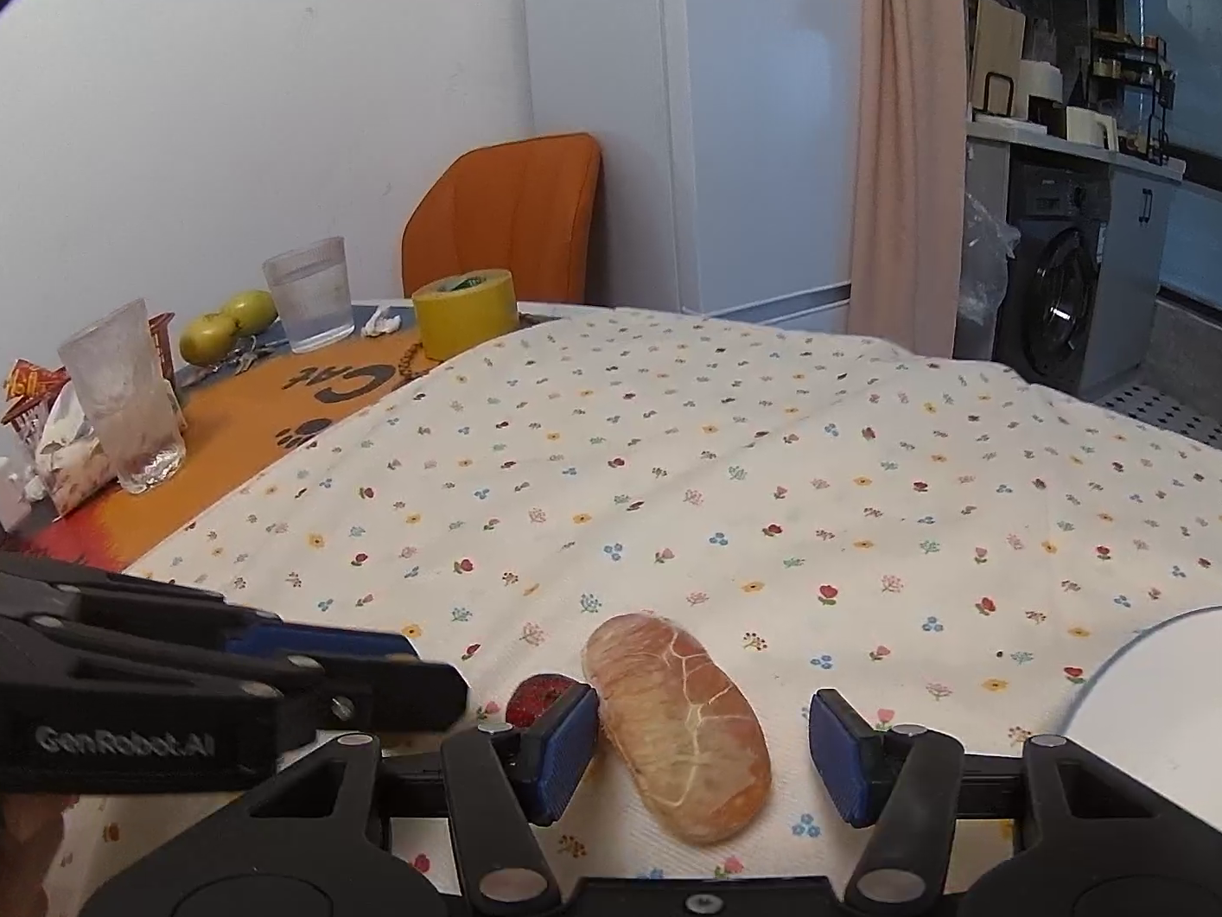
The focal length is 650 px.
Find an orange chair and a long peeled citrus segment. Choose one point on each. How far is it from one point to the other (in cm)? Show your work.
Orange chair: at (505, 209), depth ≈ 98.4 cm
Long peeled citrus segment: at (682, 728), depth ≈ 13.3 cm
Gap across the image ≈ 71.8 cm
Depth gap = 98.4 − 13.3 = 85.1 cm
Straight-line distance = √(gap across the image² + depth gap²) = √(71.8² + 85.1²) = 111.3 cm
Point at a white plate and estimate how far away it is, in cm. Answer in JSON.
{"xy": [1205, 693], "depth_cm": 14.1}
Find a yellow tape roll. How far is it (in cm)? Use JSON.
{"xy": [466, 313], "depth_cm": 42.4}
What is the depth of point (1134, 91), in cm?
157.3
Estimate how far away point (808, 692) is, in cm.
18.9
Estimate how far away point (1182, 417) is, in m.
1.881
